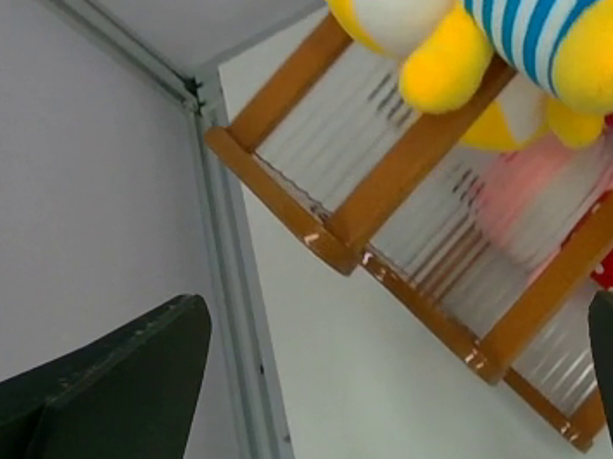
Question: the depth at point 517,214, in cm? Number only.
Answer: 46.0

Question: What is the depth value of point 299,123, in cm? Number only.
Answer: 34.1

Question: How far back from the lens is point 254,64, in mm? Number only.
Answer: 786

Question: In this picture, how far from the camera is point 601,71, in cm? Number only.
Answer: 20.2

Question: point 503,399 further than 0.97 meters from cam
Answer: nope

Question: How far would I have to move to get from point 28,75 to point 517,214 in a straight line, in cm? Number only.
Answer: 45.2

